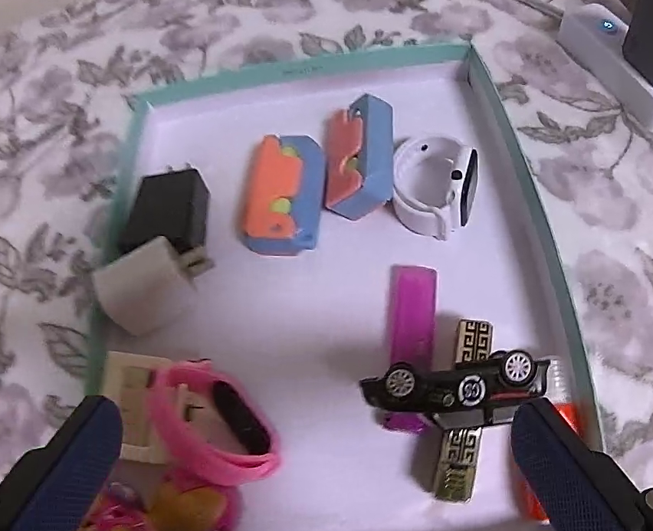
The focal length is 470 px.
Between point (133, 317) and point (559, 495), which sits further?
point (133, 317)

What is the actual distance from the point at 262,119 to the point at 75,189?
146mm

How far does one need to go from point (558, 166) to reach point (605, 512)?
0.246 m

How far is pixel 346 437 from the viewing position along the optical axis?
208mm

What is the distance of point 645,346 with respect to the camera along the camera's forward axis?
0.679 ft

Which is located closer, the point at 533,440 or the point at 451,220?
the point at 533,440

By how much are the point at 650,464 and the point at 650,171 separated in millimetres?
185

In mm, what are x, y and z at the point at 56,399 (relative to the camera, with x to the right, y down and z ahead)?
(-156, 79, 235)

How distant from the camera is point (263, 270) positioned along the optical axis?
0.833 ft

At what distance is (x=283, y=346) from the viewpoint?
232 millimetres

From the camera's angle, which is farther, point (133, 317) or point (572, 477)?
point (133, 317)

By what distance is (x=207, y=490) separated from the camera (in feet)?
0.558

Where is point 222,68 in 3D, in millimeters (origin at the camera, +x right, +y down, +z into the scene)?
(-80, -154, 340)

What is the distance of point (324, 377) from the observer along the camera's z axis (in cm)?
22.3

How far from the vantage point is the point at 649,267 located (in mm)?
226

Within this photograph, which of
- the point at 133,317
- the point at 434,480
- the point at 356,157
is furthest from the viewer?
the point at 356,157

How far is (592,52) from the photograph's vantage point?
290 millimetres

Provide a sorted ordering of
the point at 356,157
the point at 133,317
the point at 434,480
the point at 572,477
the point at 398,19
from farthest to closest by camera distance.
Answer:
the point at 398,19 > the point at 356,157 > the point at 133,317 > the point at 434,480 > the point at 572,477

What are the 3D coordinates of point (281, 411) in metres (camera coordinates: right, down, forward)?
(-0.021, 0.070, 0.217)

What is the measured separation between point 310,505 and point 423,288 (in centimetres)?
11.6

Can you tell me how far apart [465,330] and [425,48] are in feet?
0.625

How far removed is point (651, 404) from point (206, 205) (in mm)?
273

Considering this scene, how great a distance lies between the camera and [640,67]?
0.255m
